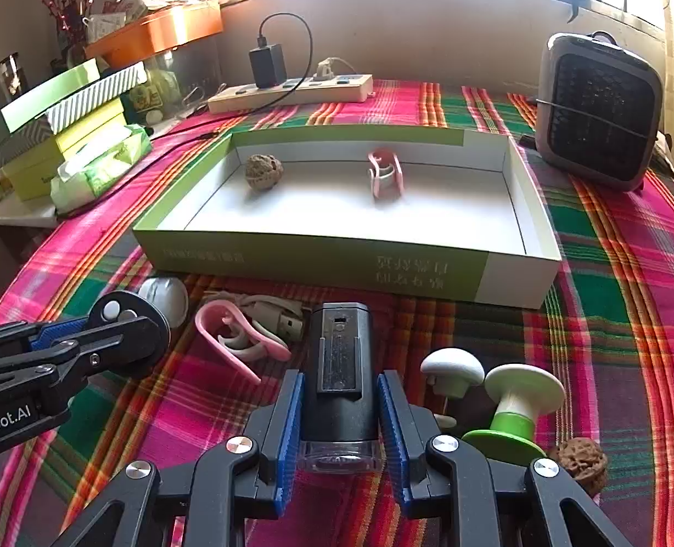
Calculate the distance from point x=608, y=445 to point x=447, y=492.
A: 11 centimetres
B: 3 centimetres
C: 6 centimetres
D: 19 centimetres
=> A
Please report the distance between the lens and point x=447, y=492.
A: 6 centimetres
B: 3 centimetres
C: 2 centimetres
=> A
By how much does the camera's distance to point x=377, y=285 exceed its distance to point x=512, y=442?
A: 8 centimetres
B: 5 centimetres
=> A
Determine whether point x=408, y=89 is located at a distance greater than 90 centimetres from the camera.
A: Yes
B: No
=> B
What's the depth of point x=608, y=445 in this frame?
A: 2 centimetres
B: 5 centimetres
C: 10 centimetres
D: 21 centimetres
=> C
Point x=240, y=23 or point x=476, y=200: which one is nearer the camera?
A: point x=240, y=23
B: point x=476, y=200
=> B
Please determine how far apart point x=240, y=23 and point x=408, y=89 are.
A: 39 centimetres
B: 166 centimetres
C: 81 centimetres
=> A
How long would a straight line from point x=512, y=442 to point x=377, y=285 be?
A: 10 centimetres
B: 5 centimetres
C: 2 centimetres
=> A
